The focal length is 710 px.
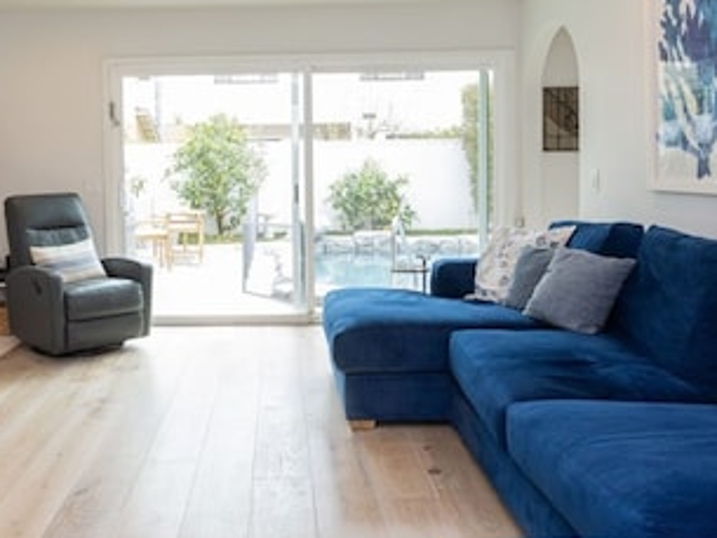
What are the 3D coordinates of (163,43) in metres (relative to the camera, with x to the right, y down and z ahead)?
(-1.44, -1.67, 4.96)

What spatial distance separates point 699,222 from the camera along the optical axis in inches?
131

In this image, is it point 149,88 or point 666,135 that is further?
point 149,88

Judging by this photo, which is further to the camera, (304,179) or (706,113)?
(304,179)

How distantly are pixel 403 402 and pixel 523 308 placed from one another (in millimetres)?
774

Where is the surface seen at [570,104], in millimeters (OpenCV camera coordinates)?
(1490, -1218, 5423)

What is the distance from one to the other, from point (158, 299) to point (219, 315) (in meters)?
0.51

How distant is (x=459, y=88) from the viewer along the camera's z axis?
5399 millimetres

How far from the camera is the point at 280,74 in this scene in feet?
17.0

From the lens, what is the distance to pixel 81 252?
4.53 meters

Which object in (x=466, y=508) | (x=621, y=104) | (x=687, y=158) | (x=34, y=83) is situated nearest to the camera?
(x=466, y=508)

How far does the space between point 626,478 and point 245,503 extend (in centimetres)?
129

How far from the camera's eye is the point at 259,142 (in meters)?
5.29

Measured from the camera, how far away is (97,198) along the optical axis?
504 cm

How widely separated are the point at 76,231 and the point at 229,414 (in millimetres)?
2041

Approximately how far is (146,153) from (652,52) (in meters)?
3.45

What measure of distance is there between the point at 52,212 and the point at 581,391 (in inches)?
141

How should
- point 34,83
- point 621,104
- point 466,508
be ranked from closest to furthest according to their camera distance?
point 466,508 < point 621,104 < point 34,83

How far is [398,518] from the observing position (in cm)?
255

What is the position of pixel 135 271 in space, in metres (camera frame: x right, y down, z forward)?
(-1.51, 0.01, 4.61)

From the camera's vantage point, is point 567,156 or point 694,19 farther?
point 567,156

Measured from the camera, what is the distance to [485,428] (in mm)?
2829

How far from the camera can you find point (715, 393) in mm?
2609
